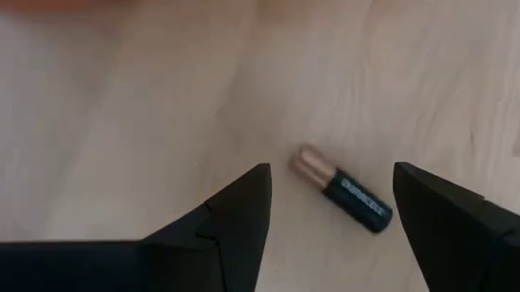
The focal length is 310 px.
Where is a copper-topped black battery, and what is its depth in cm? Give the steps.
Location: (340, 186)
Edges: (296, 153), (387, 224)
Size in pixels = sqrt((387 - 296)^2 + (224 - 153)^2) = 115 px
Physical size: about 4.9 cm
Distance from the camera = focal length * physical size / size in pixels = 310 * 4.9 / 115 = 13.2 cm
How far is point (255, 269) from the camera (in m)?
0.086
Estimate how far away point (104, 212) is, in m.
0.123
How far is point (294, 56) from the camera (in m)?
0.137
